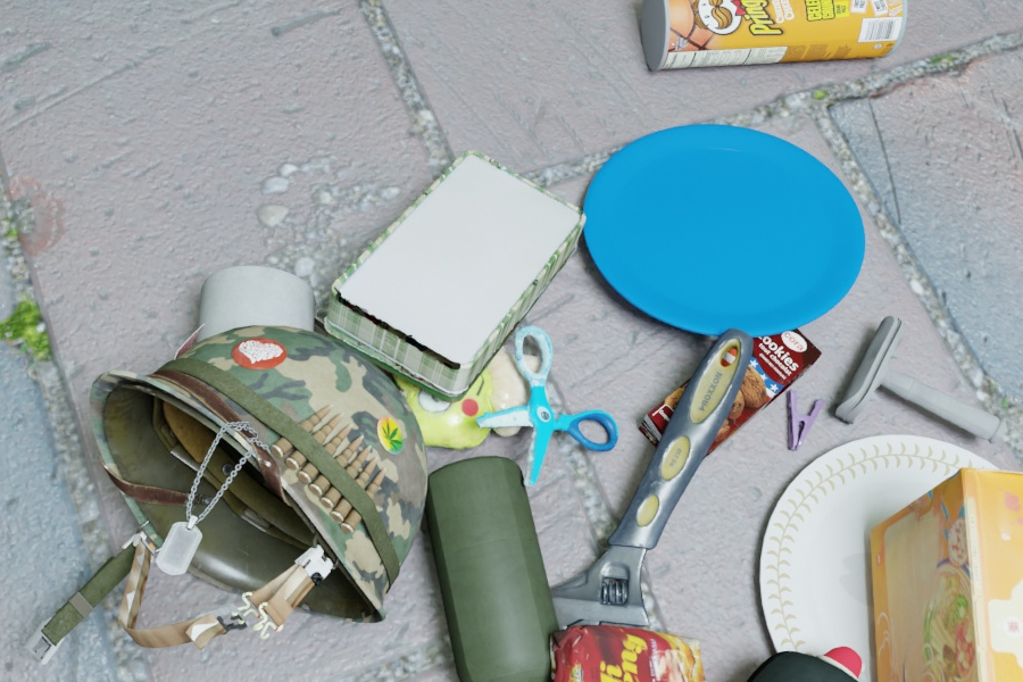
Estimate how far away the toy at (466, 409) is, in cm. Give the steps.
Endpoints: (404, 397), (540, 359)
Physical size: about 10.3 cm
Apparent size = sqrt((540 - 404)^2 + (397 - 359)^2) = 141 px
Focal length: about 1040 px
Depth = focal length * physical size / apparent size = 1040 * 10.3 / 141 = 76.0 cm
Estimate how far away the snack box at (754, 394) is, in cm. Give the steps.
Endpoints: (655, 444), (791, 330)
Physical size: about 13.4 cm
Apparent size = sqrt((791 - 655)^2 + (444 - 330)^2) = 177 px
Depth = focal length * physical size / apparent size = 1040 * 13.4 / 177 = 78.7 cm
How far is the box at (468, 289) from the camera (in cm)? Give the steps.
Endpoints: (522, 177), (379, 365)
Physical size: about 17.3 cm
Apparent size = sqrt((522 - 379)^2 + (365 - 177)^2) = 236 px
Depth = focal length * physical size / apparent size = 1040 * 17.3 / 236 = 76.2 cm
